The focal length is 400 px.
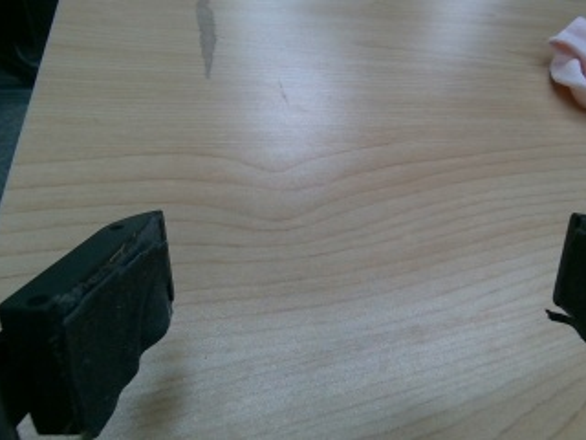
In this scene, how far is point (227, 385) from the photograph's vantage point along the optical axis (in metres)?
0.107

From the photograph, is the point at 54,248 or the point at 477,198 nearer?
the point at 54,248

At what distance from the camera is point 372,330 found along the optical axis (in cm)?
12.2

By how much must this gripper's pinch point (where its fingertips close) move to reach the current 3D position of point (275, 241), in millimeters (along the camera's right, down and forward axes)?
(-24, 0, 26)

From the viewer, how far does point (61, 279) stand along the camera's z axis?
0.065 m

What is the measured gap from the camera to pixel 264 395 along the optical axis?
10.7 cm

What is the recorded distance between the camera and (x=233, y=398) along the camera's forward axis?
0.105m

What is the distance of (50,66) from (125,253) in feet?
0.493

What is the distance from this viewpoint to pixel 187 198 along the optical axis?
14.5 cm

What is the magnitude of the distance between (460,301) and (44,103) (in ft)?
0.580

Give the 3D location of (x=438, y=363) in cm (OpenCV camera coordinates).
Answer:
(4.4, 4.4, 11.8)

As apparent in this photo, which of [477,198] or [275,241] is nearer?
[275,241]

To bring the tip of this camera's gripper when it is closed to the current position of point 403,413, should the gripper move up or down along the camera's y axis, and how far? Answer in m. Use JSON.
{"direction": "down", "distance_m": 0.046}

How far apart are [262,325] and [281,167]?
0.068 meters

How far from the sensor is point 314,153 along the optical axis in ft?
0.559

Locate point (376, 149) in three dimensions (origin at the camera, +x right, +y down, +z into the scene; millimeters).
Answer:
(38, -32, 178)

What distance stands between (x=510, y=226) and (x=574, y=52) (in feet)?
0.542

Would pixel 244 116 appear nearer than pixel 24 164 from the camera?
No

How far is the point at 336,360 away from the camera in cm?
11.5

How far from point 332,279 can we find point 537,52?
0.856ft

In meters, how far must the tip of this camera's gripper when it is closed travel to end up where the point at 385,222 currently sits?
0.043

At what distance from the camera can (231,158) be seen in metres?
0.161

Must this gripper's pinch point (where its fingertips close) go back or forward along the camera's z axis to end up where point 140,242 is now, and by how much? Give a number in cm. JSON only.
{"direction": "back", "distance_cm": 3.3}

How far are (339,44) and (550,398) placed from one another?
0.674ft

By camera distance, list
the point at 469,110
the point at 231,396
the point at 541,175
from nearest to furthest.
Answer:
the point at 231,396 < the point at 541,175 < the point at 469,110

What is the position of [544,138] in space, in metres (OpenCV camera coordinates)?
(0.137, -0.044, 0.205)

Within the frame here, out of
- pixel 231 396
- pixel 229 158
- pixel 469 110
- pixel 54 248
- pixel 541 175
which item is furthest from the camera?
pixel 469 110
